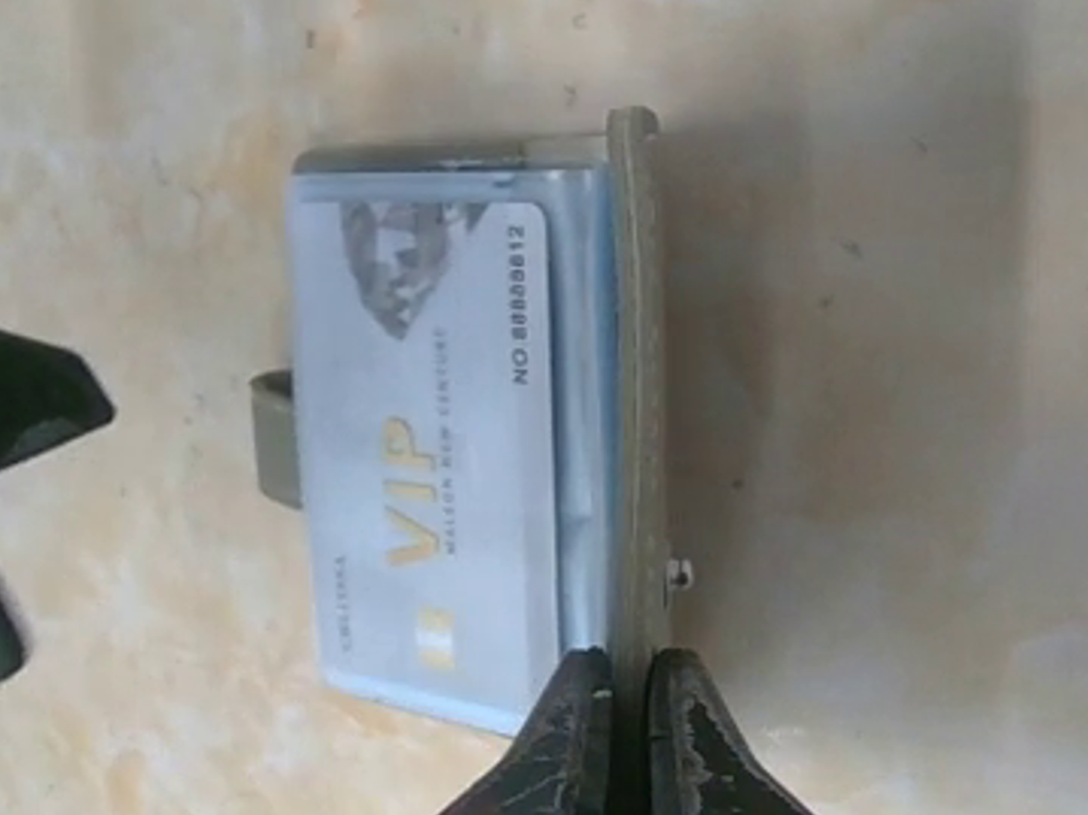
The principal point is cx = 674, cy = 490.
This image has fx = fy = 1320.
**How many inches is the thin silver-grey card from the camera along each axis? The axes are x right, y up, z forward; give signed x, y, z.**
(-1.6, 1.4, 8.4)

